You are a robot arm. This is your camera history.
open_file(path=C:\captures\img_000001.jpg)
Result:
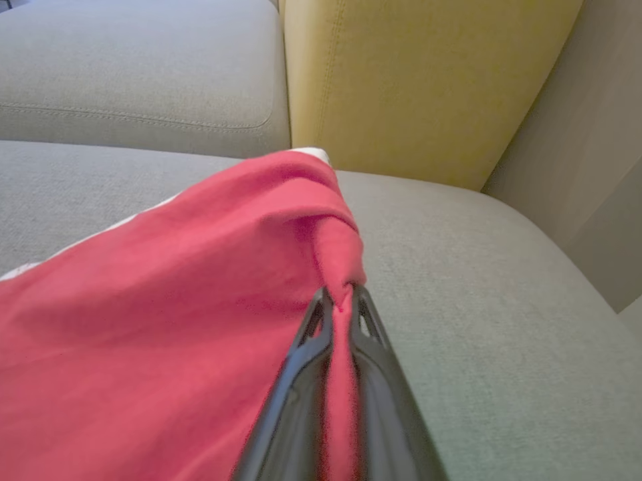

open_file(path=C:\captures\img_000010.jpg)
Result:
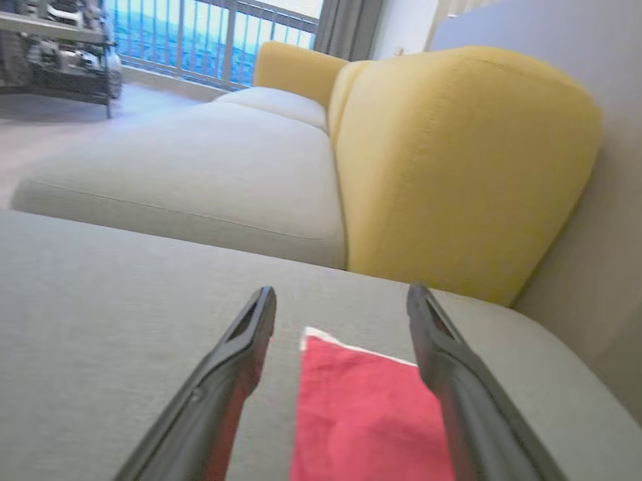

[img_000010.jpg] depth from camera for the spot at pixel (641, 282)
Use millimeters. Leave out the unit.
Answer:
401
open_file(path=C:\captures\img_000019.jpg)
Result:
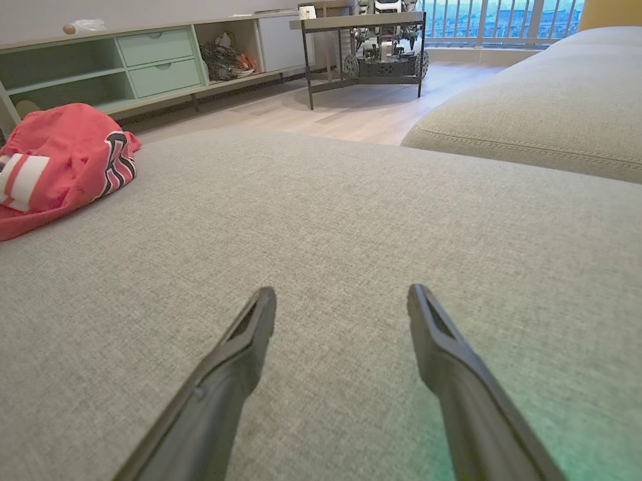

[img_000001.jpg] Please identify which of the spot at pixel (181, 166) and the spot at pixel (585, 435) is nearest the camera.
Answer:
spot at pixel (585, 435)
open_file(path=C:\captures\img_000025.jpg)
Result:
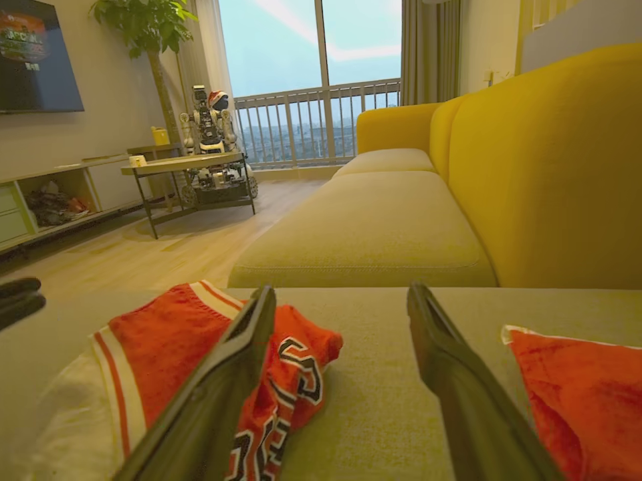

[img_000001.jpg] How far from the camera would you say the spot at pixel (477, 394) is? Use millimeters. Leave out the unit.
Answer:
180
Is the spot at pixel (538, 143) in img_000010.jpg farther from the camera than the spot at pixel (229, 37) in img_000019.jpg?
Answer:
Nope.
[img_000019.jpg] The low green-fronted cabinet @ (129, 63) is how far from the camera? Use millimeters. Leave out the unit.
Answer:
1854
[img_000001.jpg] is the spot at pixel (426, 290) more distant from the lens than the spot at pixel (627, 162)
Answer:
Nope.
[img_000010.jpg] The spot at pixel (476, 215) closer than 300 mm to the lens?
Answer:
Nope.
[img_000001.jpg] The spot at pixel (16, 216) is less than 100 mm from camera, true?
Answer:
Nope.
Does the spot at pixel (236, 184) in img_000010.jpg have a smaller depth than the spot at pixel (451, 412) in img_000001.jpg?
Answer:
Nope.
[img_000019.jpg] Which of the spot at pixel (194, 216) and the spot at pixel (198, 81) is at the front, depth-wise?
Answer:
spot at pixel (194, 216)
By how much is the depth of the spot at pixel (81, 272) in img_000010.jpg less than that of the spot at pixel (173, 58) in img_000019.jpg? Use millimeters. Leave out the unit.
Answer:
1709
